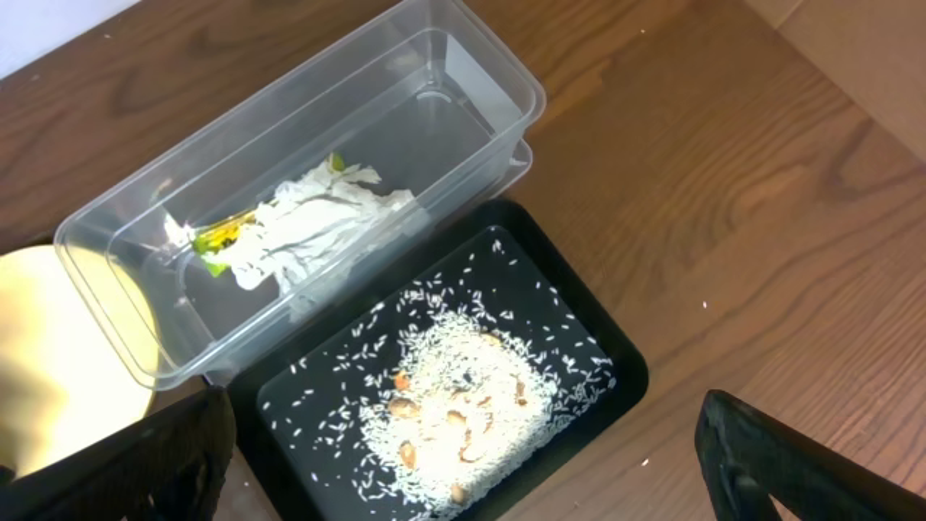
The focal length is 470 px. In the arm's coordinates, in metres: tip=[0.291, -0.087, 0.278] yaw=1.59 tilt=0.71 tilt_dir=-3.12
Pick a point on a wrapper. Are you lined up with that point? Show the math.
Wrapper: at (217, 238)
Going straight down, the gripper lands at: (460, 404)
Error right in the picture ≈ -0.193 m
Error up in the picture ≈ 0.125 m
Picture right, in the arm's axes = (cos(yaw), sin(yaw)) = (cos(1.59), sin(1.59)) = (-0.019, 1.000)
Picture up, in the arm's axes = (-sin(yaw), cos(yaw)) = (-1.000, -0.019)
Move = error right · picture right + error up · picture up = -0.193 · (-0.019, 1.000) + 0.125 · (-1.000, -0.019) = (-0.121, -0.195) m
New position = tip + move = (0.291, -0.087) + (-0.121, -0.195) = (0.170, -0.282) m
Distance to move = √((-0.121)² + (-0.195)²) = 0.229 m
Lined up (within 0.02 m)? 0.229 ≥ 0.02, so no
